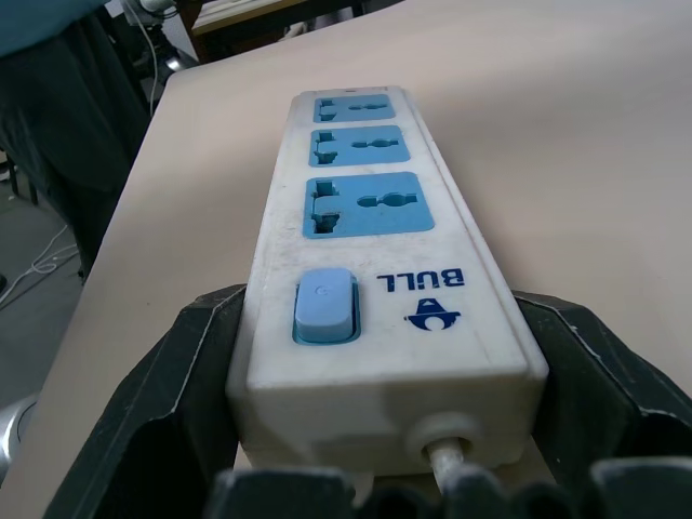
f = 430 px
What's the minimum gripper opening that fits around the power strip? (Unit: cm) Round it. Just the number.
5

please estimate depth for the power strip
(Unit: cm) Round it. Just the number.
9

